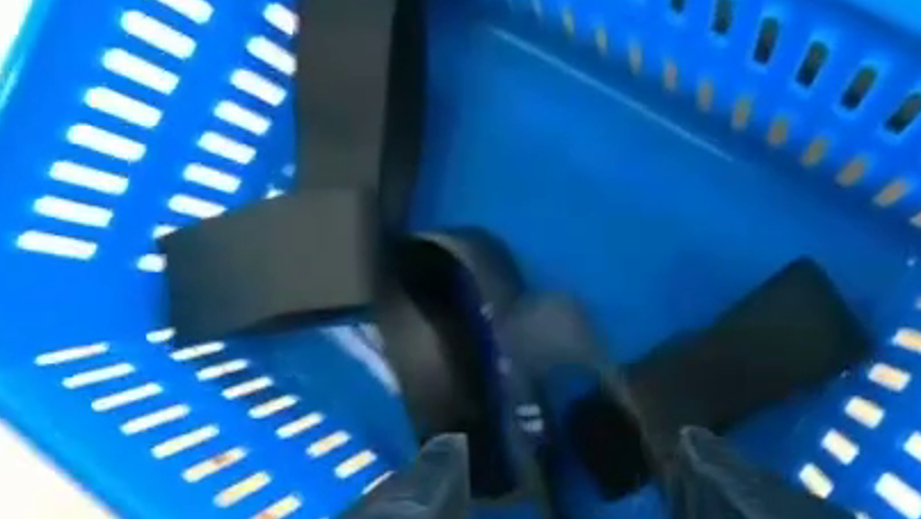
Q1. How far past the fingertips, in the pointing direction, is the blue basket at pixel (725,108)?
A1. about 35 mm

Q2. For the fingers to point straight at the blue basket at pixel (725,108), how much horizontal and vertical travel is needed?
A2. right by 26 mm, then up by 48 mm

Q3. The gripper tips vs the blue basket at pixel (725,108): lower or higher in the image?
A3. lower

